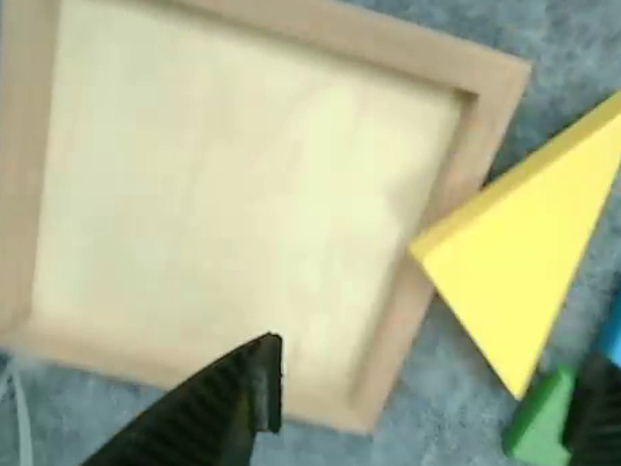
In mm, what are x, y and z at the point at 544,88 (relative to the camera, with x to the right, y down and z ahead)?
(59, -36, 153)

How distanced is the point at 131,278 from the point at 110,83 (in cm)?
5.6

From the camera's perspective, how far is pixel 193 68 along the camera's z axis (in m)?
0.151

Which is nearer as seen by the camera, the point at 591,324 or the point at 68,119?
the point at 68,119

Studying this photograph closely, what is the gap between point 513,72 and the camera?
5.62 inches

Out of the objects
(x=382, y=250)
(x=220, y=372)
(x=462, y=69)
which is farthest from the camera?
(x=382, y=250)

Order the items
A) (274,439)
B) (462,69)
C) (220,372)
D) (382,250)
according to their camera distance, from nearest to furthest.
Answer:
(220,372) < (462,69) < (382,250) < (274,439)

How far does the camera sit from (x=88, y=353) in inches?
7.12

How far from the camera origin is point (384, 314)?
7.04 inches

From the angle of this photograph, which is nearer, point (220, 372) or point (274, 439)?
point (220, 372)

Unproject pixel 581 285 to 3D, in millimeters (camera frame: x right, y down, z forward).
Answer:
(79, 15, 176)

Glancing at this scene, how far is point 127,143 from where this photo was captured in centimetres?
16.0

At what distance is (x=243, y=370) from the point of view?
110mm

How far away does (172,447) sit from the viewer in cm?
9.1

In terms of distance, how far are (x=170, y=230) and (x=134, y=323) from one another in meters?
0.034

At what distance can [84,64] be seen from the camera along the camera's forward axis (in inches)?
5.96

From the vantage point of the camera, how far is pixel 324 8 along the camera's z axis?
138 mm

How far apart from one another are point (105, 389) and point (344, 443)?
8.0 centimetres

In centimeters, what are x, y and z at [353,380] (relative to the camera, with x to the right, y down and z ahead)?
(1.3, 4.6, 18.9)

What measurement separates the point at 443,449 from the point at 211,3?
0.155 m

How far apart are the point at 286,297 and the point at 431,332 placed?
0.150 feet

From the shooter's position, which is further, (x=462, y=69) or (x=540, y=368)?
(x=540, y=368)

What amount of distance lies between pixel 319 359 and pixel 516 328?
60 millimetres
